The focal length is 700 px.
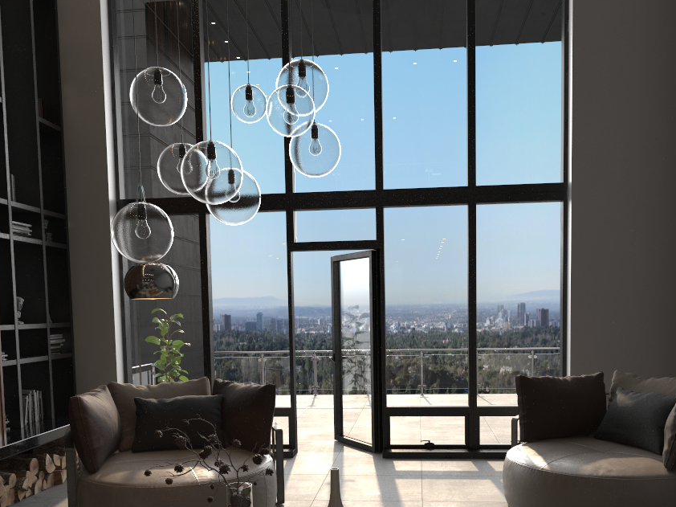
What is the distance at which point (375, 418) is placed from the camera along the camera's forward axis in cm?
667

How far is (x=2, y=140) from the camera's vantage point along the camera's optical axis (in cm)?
597

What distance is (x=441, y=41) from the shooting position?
6900 millimetres

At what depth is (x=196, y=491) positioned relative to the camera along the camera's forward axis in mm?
4113

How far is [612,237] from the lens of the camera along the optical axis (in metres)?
6.32

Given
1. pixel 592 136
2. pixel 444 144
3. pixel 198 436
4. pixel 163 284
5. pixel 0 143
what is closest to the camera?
pixel 163 284

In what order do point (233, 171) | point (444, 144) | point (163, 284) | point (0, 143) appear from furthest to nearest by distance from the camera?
point (444, 144) > point (0, 143) > point (163, 284) > point (233, 171)

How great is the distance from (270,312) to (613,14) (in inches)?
159

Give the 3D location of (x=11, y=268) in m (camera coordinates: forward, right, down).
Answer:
(5.88, -2.70, 0.13)

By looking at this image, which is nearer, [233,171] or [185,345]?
[233,171]

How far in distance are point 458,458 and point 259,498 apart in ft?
8.37

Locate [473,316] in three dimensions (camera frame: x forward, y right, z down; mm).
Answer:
(6564, 1266, 592)

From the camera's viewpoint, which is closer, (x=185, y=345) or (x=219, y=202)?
(x=219, y=202)

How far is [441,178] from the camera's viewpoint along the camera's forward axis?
680 cm

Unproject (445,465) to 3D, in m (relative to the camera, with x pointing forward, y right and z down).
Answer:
(6.05, 0.96, 1.87)

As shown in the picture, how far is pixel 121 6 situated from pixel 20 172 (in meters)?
1.98

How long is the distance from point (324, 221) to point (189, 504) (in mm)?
3435

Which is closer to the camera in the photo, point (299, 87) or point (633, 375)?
point (299, 87)

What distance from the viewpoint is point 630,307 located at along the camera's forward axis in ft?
20.5

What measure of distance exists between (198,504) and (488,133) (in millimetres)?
4367

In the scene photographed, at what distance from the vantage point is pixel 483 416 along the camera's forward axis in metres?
6.56

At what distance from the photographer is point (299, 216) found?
693 centimetres

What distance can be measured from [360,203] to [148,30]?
8.79 feet
